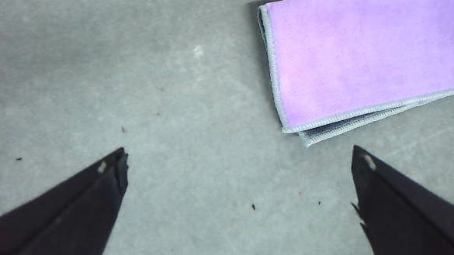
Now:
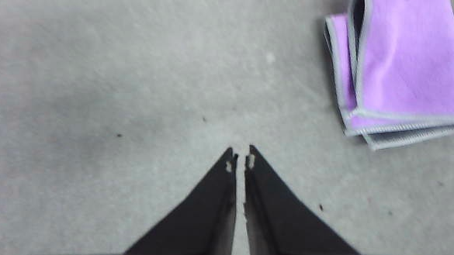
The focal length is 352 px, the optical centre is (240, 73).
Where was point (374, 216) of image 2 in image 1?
[304, 208]
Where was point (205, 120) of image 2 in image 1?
[125, 130]
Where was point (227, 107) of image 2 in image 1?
[150, 112]
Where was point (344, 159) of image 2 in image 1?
[277, 155]
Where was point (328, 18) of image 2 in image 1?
[261, 5]
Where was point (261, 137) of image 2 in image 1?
[191, 142]
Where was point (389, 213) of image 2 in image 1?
[318, 203]
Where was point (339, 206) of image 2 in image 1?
[271, 203]
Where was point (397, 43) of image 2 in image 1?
[333, 33]
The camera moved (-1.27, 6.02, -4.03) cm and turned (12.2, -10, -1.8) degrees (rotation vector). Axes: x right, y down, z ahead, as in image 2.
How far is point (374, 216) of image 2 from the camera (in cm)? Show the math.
Same point in image 1: (304, 208)
Lens distortion: small
Without the rotation = (304, 208) rotated by (-12.2, 10, 1.8) degrees = (376, 317)
Shift in y = 317 - 216 = 101 px
Pixels from centre = 317 - 73 = 244 px
Depth = (focal length * move down - pixels from centre * move ahead) / shift = (352 * 6.02 - 244 * (-4.03)) / 101 = (2119.04 - (-983.32)) / 101 = 3102.36 / 101 = 30.7 cm
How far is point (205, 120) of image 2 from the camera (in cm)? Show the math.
Same point in image 1: (125, 130)
Lens distortion: small
Without the rotation = (125, 130) rotated by (-12.2, 10, 1.8) degrees = (183, 204)
Shift in y = 204 - 120 = 84 px
Pixels from centre = 204 - 73 = 131 px
Depth = (focal length * move down - pixels from centre * move ahead) / shift = (352 * 6.02 - 131 * (-4.03)) / 84 = (2119.04 - (-527.93)) / 84 = 2646.97 / 84 = 31.5 cm
